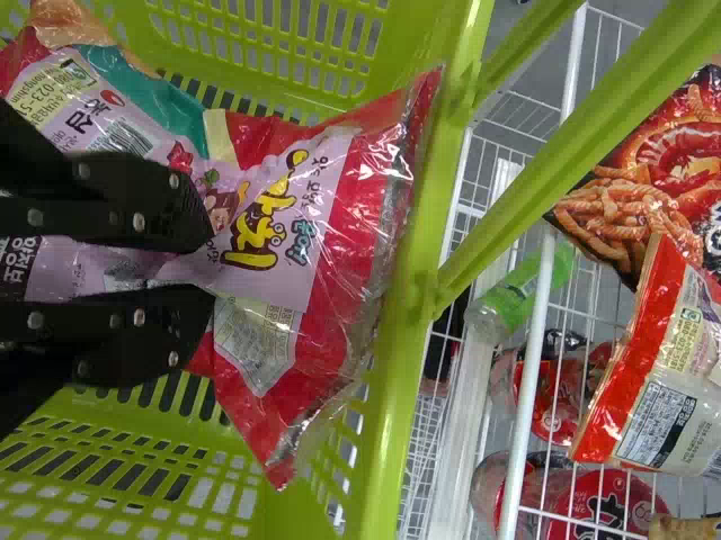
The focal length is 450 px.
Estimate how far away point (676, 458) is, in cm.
31.0
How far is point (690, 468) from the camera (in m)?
0.313
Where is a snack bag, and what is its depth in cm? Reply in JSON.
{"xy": [651, 419], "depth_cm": 31.2}
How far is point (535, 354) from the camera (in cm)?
36.9
